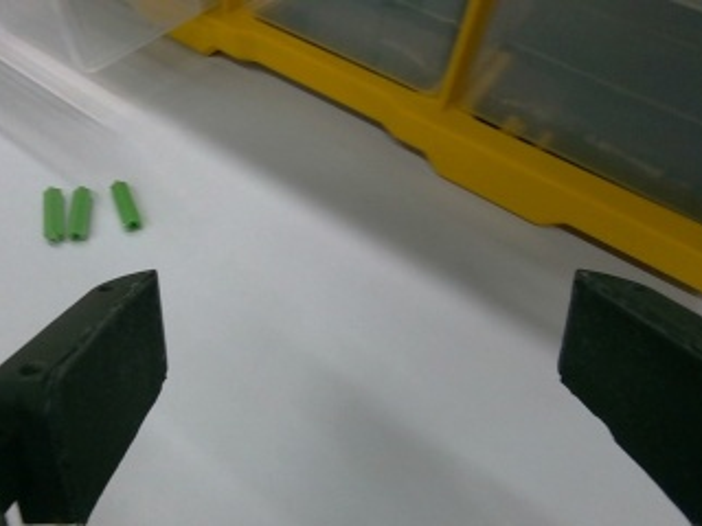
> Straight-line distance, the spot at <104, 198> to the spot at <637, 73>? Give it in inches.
7.8 inches.
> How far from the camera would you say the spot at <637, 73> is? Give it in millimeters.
162 millimeters.
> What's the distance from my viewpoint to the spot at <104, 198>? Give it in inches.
7.3 inches.
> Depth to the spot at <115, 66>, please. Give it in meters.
0.237 meters.
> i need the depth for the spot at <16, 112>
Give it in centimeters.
21.0 centimeters.
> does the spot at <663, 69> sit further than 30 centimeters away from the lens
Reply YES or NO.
NO.
